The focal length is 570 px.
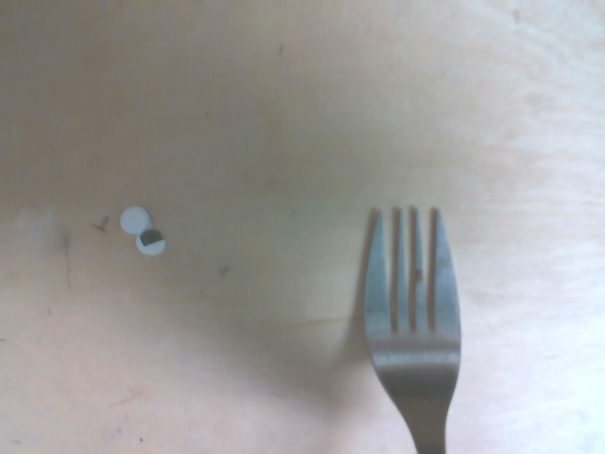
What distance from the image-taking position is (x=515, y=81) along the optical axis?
0.179m

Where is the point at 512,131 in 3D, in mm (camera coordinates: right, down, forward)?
(65, -28, 180)

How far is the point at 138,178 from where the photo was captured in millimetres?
179

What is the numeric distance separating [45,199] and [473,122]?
13.5 centimetres

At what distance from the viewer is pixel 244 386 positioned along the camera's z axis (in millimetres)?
186

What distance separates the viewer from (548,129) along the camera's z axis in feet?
0.592

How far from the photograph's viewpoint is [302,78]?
0.583 feet

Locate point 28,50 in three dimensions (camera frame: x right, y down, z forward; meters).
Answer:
(-0.083, -0.052, 0.175)

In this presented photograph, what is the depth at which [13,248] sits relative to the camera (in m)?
0.180

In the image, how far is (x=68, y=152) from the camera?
178 millimetres

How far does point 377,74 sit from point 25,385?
5.86 inches

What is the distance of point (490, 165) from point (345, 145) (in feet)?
0.151

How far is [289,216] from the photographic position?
181 mm

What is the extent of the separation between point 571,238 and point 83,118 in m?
0.157

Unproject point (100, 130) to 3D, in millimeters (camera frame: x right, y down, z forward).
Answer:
(-62, -28, 178)

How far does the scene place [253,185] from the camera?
0.180 metres

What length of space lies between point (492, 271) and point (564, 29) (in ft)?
0.255

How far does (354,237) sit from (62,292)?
0.094 metres
